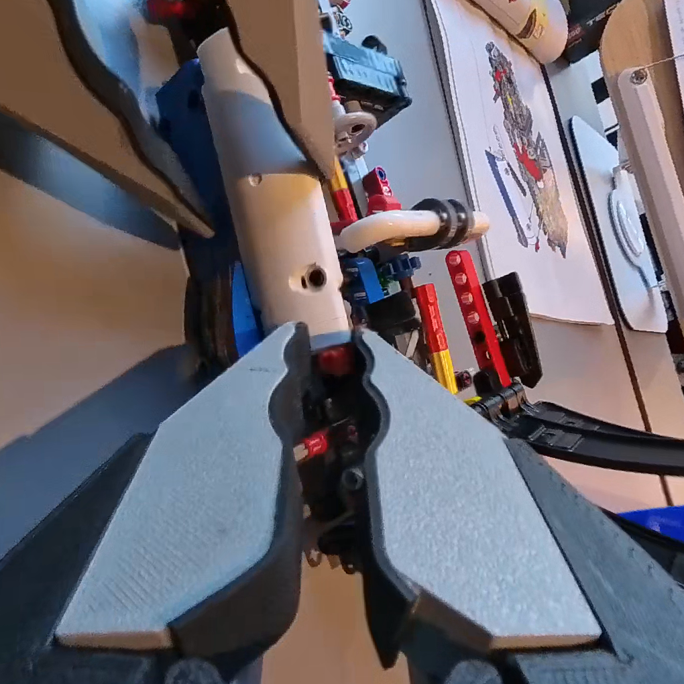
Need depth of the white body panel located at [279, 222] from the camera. 15.4 cm
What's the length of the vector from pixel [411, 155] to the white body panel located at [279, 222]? 18.1 cm
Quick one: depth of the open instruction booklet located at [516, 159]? 41.9 cm
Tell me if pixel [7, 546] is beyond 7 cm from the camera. yes
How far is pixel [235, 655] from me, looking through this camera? 6.7 cm
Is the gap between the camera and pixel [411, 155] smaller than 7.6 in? no
